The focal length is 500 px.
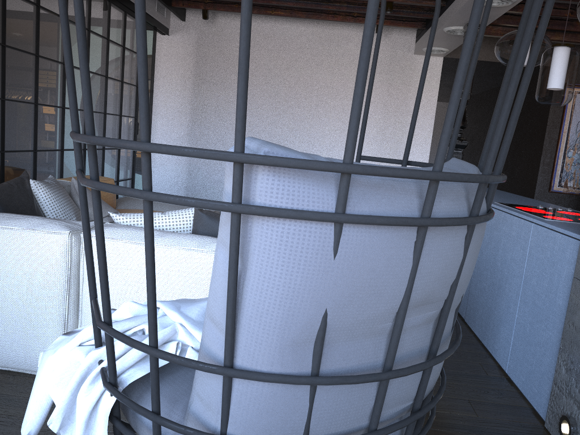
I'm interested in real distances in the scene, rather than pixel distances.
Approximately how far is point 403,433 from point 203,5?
20.8 ft

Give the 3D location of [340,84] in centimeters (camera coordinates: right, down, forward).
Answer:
(69, -188, 692)

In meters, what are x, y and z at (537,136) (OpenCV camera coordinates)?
(3.49, -1.19, 7.08)

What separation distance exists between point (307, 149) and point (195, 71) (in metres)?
1.91

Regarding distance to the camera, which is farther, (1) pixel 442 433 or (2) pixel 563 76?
(2) pixel 563 76

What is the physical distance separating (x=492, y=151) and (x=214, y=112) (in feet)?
22.0

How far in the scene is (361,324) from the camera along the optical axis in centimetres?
64

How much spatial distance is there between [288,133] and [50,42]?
354 centimetres

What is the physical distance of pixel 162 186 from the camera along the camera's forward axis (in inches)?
288

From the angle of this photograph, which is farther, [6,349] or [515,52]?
[6,349]

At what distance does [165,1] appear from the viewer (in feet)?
19.8

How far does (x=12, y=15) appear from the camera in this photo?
3.61 m

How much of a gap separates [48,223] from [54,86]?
2.62 meters

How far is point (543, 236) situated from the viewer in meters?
2.39

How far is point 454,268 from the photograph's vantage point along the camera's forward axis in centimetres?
71

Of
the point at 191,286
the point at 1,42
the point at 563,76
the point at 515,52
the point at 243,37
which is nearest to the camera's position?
the point at 243,37

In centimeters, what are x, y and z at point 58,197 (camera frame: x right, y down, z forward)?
(-141, -14, 306)

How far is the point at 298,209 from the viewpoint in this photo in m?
0.57

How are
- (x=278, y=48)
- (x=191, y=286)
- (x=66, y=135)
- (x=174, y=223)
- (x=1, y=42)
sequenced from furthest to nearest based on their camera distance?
(x=278, y=48) > (x=66, y=135) > (x=1, y=42) > (x=174, y=223) > (x=191, y=286)

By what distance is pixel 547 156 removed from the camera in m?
6.88

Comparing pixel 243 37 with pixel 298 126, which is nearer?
pixel 243 37

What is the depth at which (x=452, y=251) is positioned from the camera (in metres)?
0.69

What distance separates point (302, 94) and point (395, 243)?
6607 mm
